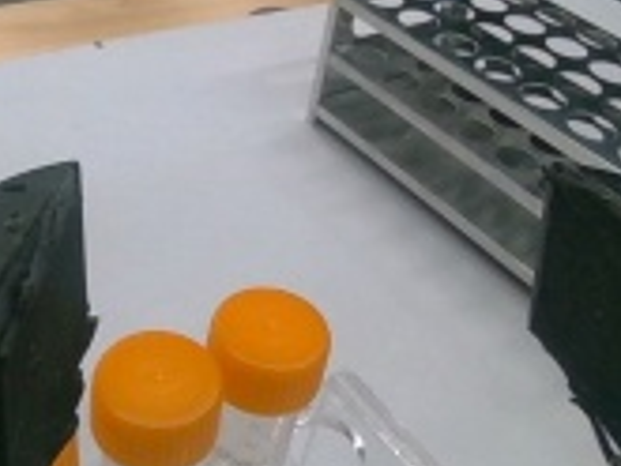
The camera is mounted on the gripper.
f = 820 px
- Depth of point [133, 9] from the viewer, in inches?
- 20.9 inches
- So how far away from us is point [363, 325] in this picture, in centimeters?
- 31.9 centimeters
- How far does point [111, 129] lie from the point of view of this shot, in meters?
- 0.387 meters
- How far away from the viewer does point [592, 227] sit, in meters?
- 0.097 meters
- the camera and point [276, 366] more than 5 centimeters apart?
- Yes
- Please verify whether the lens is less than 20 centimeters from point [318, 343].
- Yes
